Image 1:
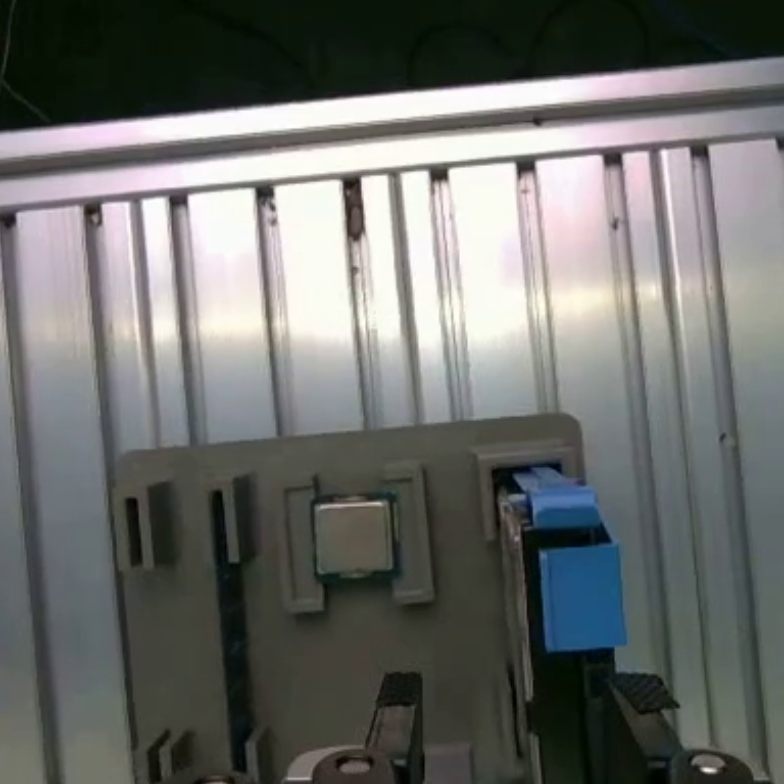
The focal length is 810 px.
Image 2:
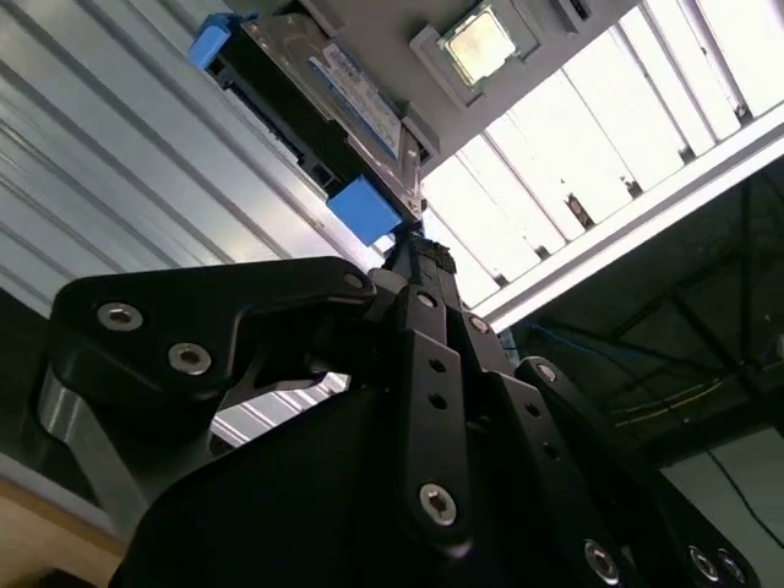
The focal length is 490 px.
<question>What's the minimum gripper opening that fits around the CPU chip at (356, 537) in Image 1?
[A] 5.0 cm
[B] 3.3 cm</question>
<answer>[B]</answer>
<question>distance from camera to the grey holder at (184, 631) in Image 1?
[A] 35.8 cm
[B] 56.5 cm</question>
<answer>[A]</answer>
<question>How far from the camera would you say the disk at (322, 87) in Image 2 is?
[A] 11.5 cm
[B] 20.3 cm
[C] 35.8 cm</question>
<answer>[B]</answer>
